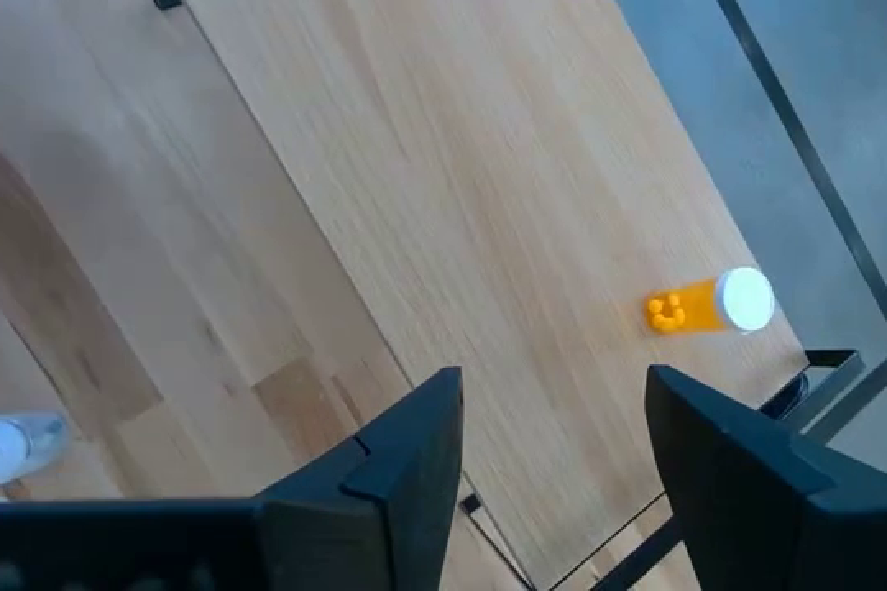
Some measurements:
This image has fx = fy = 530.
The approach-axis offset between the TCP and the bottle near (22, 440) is 4.8 inches.
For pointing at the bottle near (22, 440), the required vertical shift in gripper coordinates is down.
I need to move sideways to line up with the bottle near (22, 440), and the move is 10.0 inches left.
